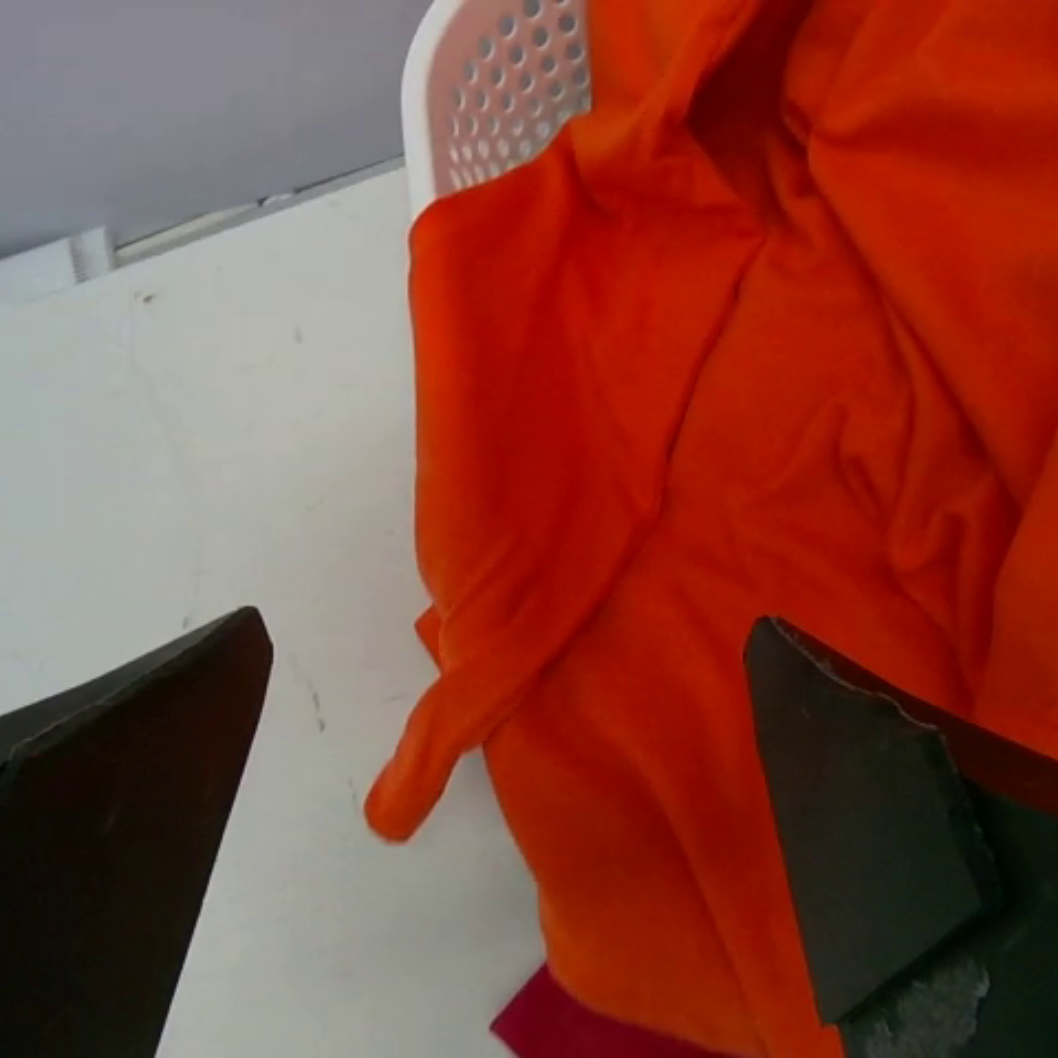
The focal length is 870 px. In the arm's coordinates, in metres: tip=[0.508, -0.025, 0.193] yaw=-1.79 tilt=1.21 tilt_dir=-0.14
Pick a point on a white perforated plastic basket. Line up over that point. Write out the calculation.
White perforated plastic basket: at (499, 67)
Where the gripper would land: (578, 703)
Offset right in the picture ≈ -0.032 m
Offset up in the picture ≈ 0.241 m
Picture right, in the arm's axes = (cos(yaw), sin(yaw)) = (cos(-1.79), sin(-1.79)) = (-0.217, -0.976)
Picture up, in the arm's axes = (-sin(yaw), cos(yaw)) = (0.976, -0.217)
Move = offset right · picture right + offset up · picture up = -0.032 · (-0.217, -0.976) + 0.241 · (0.976, -0.217) = (0.242, -0.021) m
New position = tip + move = (0.508, -0.025) + (0.242, -0.021) = (0.750, -0.046) m
Distance to move = √(0.242² + (-0.021)²) = 0.243 m
Lined up before moving (within 0.02 m)? 0.243 ≥ 0.02, so no
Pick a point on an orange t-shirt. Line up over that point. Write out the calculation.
Orange t-shirt: at (845, 336)
Where the gripper would land: (578, 703)
Offset right in the picture ≈ 0.078 m
Offset up in the picture ≈ 0.104 m
Picture right, in the arm's axes = (cos(yaw), sin(yaw)) = (cos(-1.79), sin(-1.79)) = (-0.217, -0.976)
Picture up, in the arm's axes = (-sin(yaw), cos(yaw)) = (0.976, -0.217)
Move = offset right · picture right + offset up · picture up = 0.078 · (-0.217, -0.976) + 0.104 · (0.976, -0.217) = (0.085, -0.099) m
New position = tip + move = (0.508, -0.025) + (0.085, -0.099) = (0.593, -0.124) m
Distance to move = √(0.085² + (-0.099)²) = 0.130 m
Lined up before moving (within 0.02 m)? 0.130 ≥ 0.02, so no
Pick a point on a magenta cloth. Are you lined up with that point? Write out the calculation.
Magenta cloth: at (543, 1023)
Where the gripper would land: (578, 703)
Offset right in the picture ≈ -0.024 m
Offset up in the picture ≈ -0.094 m
Picture right, in the arm's axes = (cos(yaw), sin(yaw)) = (cos(-1.79), sin(-1.79)) = (-0.217, -0.976)
Picture up, in the arm's axes = (-sin(yaw), cos(yaw)) = (0.976, -0.217)
Move = offset right · picture right + offset up · picture up = -0.024 · (-0.217, -0.976) + (-0.094) · (0.976, -0.217) = (-0.087, 0.044) m
New position = tip + move = (0.508, -0.025) + (-0.087, 0.044) = (0.421, 0.019) m
Distance to move = √((-0.087)² + 0.044²) = 0.097 m
Lined up (within 0.02 m)? 0.097 ≥ 0.02, so no
